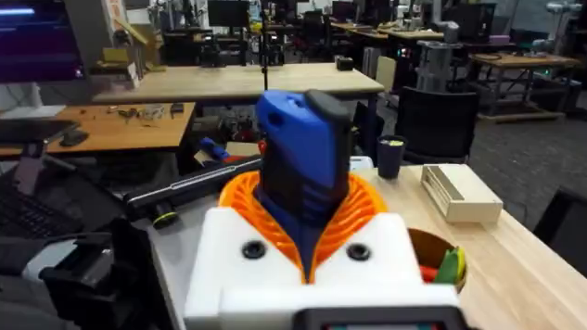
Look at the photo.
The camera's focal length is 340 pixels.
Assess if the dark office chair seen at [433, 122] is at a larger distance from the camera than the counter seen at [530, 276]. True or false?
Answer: true
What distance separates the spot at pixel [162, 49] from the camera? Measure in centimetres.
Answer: approximately 386.2 centimetres
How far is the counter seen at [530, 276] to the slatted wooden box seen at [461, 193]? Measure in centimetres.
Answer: approximately 22.5 centimetres
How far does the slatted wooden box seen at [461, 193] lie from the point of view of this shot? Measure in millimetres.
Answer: approximately 791 millimetres
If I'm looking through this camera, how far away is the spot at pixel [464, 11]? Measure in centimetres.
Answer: approximately 417.0 centimetres
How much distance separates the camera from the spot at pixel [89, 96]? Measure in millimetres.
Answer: approximately 2412 millimetres
